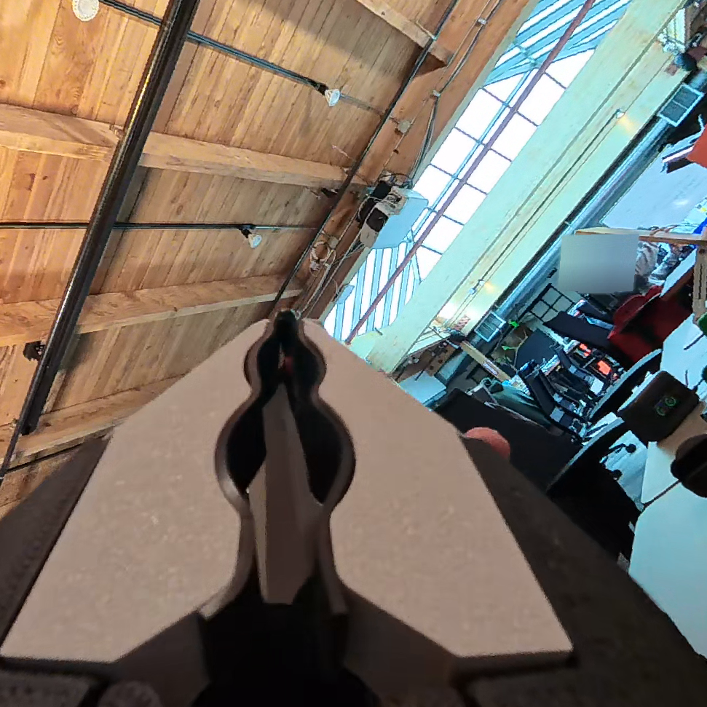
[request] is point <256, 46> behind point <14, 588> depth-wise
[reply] yes
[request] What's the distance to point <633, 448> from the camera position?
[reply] Approximately 202.6 cm.
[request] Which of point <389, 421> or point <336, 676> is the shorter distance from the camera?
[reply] Should be point <389, 421>.
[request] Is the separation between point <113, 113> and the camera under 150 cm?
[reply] no
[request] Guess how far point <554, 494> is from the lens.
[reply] The camera is 113.9 cm from point <554, 494>.
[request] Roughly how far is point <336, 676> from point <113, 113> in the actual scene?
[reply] 362.6 cm
